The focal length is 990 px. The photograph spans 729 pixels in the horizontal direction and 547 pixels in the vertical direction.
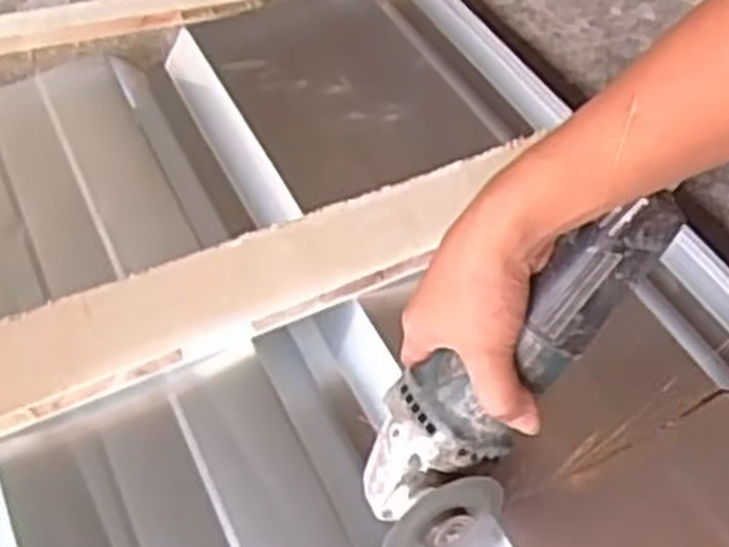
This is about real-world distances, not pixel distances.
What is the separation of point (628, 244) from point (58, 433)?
0.402 meters

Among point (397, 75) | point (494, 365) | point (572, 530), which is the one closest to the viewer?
point (494, 365)

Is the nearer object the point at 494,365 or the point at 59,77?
the point at 494,365

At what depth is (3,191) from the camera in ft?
2.773

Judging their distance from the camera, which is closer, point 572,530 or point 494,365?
point 494,365

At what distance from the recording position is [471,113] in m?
0.841

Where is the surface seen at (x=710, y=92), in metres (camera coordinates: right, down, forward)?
(0.149, -0.078, 0.411)

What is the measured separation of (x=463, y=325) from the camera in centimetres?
51.6

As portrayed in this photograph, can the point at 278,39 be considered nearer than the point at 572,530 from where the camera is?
No

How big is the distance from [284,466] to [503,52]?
1.481 ft

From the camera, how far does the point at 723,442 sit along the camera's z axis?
643 millimetres

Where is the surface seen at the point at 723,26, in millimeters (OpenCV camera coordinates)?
(152, -105, 404)

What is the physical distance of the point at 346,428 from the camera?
0.715 m

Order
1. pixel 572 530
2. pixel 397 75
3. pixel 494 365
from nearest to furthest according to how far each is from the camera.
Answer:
1. pixel 494 365
2. pixel 572 530
3. pixel 397 75

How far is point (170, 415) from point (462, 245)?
0.282 metres

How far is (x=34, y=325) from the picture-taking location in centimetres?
71.3

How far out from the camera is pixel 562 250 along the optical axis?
522 mm

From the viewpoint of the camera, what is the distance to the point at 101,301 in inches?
28.43

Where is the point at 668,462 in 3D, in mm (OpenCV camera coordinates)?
(204, 128, 647)

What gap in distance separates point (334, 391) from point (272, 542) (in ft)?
0.525

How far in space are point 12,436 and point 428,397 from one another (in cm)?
29.2

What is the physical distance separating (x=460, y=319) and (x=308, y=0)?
57.4 cm

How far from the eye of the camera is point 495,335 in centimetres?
51.0
